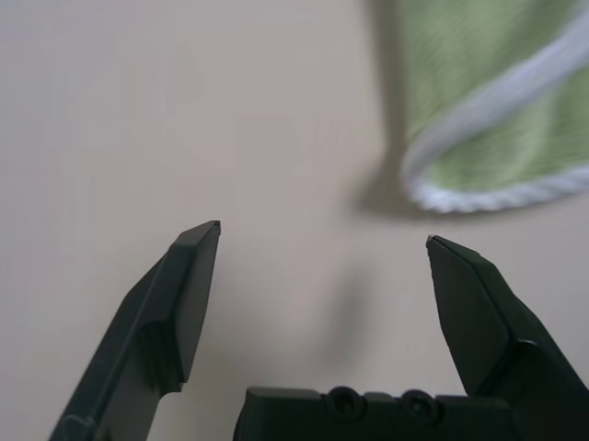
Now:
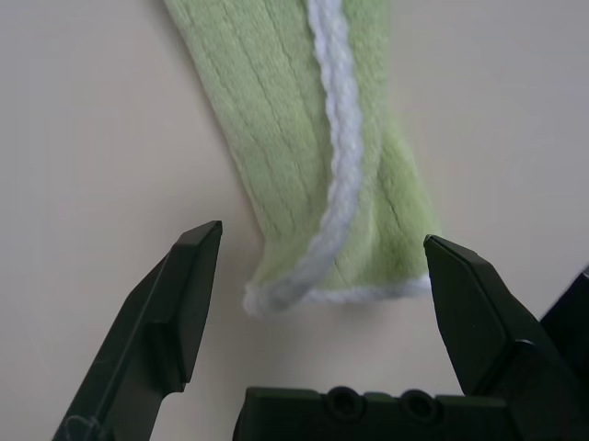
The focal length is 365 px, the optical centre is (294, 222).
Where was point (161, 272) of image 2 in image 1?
on the gripper
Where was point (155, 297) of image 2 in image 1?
on the gripper
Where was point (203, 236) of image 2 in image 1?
on the gripper
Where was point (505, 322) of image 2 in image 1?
on the gripper
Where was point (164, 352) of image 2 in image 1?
on the gripper
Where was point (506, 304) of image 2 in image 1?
on the gripper
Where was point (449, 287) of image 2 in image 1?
on the gripper
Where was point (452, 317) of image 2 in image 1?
on the gripper
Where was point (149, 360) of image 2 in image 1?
on the gripper
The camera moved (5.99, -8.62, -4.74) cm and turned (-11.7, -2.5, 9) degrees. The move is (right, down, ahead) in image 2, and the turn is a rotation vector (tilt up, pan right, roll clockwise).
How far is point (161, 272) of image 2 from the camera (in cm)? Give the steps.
Same point in image 1: it moves with the camera, so can't triangulate
Depth ≈ 9.3 cm
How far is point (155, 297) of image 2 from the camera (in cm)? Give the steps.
Same point in image 1: it moves with the camera, so can't triangulate
Depth ≈ 8.5 cm
